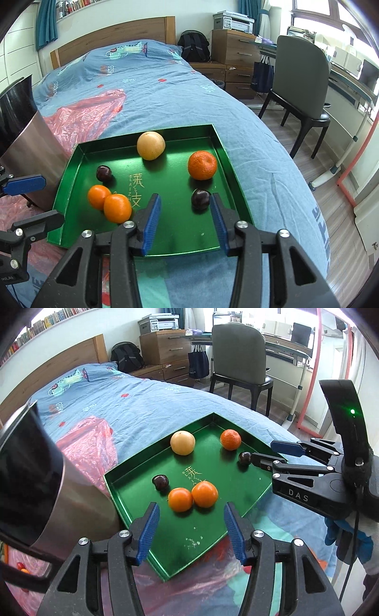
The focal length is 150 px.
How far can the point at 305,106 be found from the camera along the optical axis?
23.07 inches

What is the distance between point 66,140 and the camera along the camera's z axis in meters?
0.30

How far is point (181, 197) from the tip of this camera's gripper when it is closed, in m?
0.08

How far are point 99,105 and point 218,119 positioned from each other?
1.368 ft

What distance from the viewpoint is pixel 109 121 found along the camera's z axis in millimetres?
356

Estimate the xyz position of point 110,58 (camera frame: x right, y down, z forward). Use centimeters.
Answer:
(-60.6, -82.0, 85.7)

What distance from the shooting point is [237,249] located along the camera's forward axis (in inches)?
2.49

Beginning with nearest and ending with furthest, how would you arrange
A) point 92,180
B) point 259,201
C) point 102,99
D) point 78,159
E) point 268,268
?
point 268,268 < point 259,201 < point 92,180 < point 78,159 < point 102,99

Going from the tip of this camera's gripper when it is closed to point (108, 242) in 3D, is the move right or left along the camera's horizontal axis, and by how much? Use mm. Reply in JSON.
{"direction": "left", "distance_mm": 45}

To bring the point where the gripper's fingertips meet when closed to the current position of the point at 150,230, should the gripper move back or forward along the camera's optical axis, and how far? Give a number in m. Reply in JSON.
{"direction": "back", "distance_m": 0.045}

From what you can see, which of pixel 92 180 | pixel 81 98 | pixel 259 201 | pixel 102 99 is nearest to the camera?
pixel 259 201

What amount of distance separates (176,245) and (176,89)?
50.8 cm

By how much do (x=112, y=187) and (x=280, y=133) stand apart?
1401 mm

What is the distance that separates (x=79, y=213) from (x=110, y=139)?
158 mm

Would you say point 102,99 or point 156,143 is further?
point 102,99

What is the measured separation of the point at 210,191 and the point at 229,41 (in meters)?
1.56

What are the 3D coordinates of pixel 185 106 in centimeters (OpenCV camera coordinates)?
(0.1, -14.7, 39.1)

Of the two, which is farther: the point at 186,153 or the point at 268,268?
the point at 186,153

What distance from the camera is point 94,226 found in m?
0.17

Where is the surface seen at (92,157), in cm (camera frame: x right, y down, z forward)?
(-20.0, -0.3, 27.1)

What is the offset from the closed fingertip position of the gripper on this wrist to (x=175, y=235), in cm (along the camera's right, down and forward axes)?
(-1.3, 6.3, 4.3)

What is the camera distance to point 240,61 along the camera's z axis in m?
1.25

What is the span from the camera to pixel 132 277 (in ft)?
0.14

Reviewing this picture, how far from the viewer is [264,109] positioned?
0.95 m

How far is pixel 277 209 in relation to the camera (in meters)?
0.18

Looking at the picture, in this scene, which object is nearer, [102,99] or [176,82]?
[102,99]

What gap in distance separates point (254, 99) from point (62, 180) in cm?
200.1
